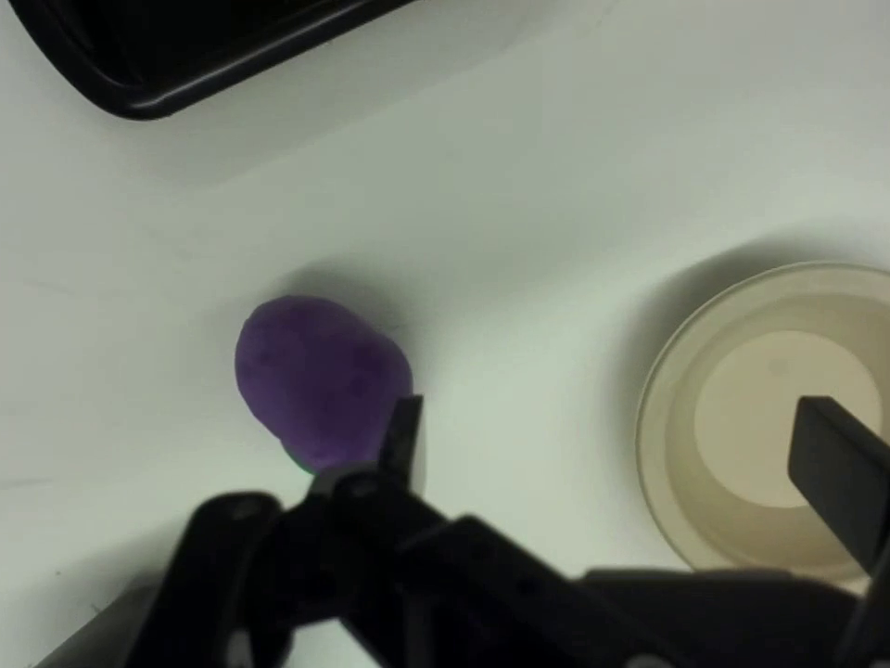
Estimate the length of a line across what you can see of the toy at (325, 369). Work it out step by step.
Physical size ~ 6.2 cm
Endpoints: (277, 437), (362, 318)
Apparent size = sqrt((362 - 277)**2 + (437 - 318)**2) = 146 px
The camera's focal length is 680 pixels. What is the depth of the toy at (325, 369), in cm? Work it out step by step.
Distance from the camera = focal length * physical size / apparent size = 680 * 6.2 / 146 = 28.9 cm
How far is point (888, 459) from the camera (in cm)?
12.7
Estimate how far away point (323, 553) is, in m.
0.113
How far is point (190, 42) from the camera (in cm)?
31.7
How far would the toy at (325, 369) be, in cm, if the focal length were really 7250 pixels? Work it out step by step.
Distance from the camera = focal length * physical size / apparent size = 7250 * 6.2 / 146 = 307.9 cm
